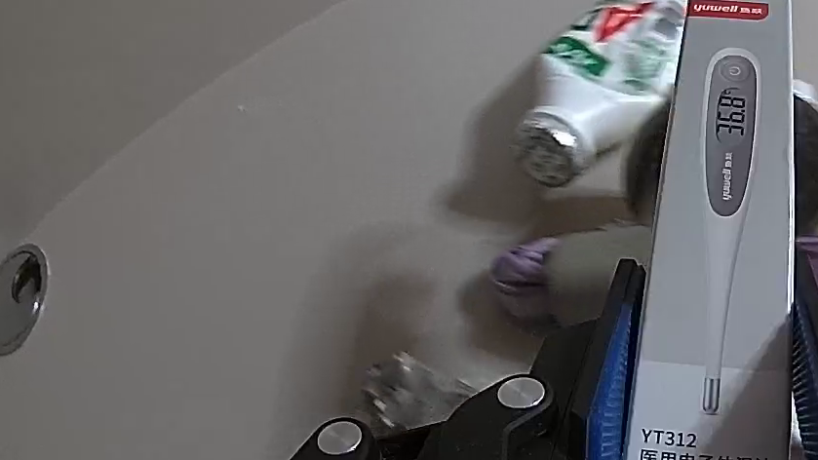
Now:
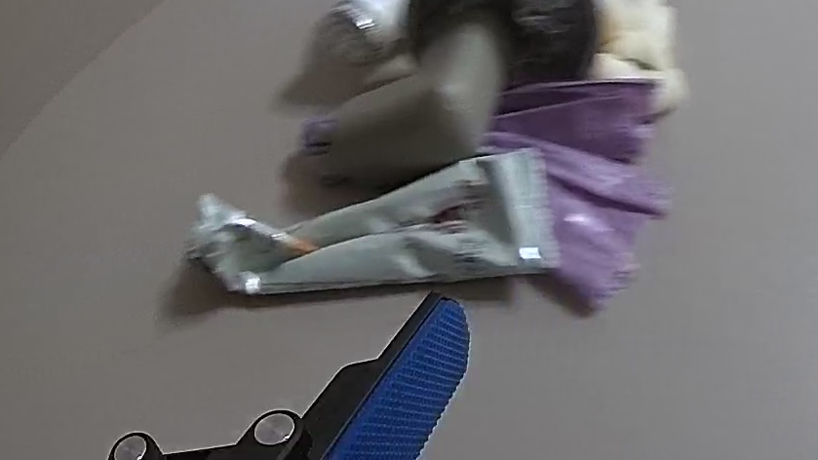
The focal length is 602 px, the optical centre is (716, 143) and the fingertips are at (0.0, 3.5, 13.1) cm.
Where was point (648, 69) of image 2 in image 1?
out of view
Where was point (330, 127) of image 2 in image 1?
[537, 267]
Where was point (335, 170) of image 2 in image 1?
[541, 313]
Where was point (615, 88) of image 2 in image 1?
out of view
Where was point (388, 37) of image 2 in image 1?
[586, 156]
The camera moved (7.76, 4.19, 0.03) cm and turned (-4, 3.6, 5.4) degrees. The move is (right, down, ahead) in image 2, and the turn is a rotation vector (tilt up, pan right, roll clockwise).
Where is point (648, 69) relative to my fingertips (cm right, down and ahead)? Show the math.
In image 1: out of view, so can't triangulate
Estimated depth ≈ 25.0 cm
Right of the camera = (x - centre x) × depth / focal length = (648 - 716) × 25.0 / 602 = -2.8 cm
Down from the camera = (y - centre y) × depth / focal length = (69 - 143) × 25.0 / 602 = -3.1 cm
From the fingertips = (right, down, depth) - fingertips = (-2.8, -3.1, 25.0) - (0.0, 3.5, 13.1) = (-2.8, -6.6, 11.9) cm
Would the fingertips close on that exact spot? no
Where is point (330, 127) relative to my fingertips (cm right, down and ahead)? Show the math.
In image 1: (537, 267)
Lens distortion: too large to triangulate
Estimated depth ≈ 18.8 cm
Right of the camera ≈ -14.2 cm
Down from the camera ≈ -0.6 cm
From the fingertips = (right, down, depth) - fingertips = (-14.2, -0.6, 18.8) - (0.0, 3.5, 13.1) = (-14.2, -4.1, 5.7) cm
Would the fingertips close on that exact spot? no
